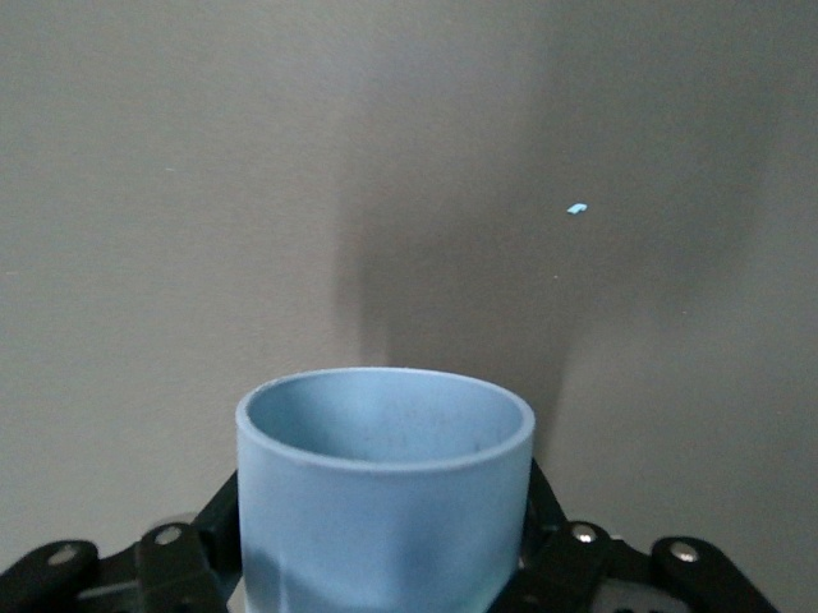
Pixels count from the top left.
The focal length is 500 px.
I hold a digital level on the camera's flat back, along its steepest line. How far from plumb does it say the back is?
79 deg
